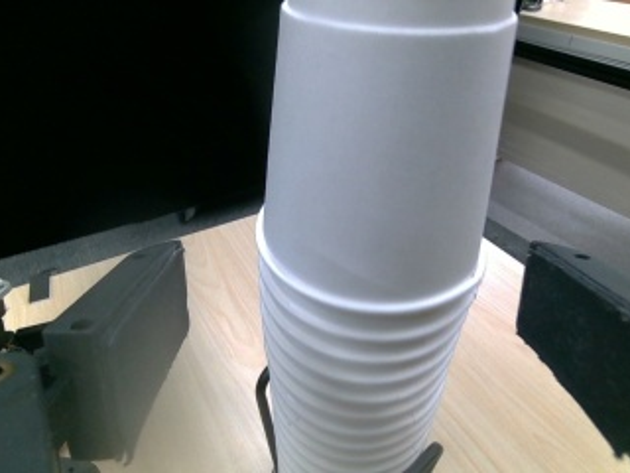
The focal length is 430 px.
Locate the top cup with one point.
(380,168)
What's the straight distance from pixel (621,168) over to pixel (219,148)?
Just about 122 centimeters.
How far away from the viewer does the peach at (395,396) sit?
This photo doesn't show any peach.
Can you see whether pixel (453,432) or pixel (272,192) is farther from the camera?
Farther: pixel (453,432)
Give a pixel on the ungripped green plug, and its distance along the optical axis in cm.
I can't spot any ungripped green plug.
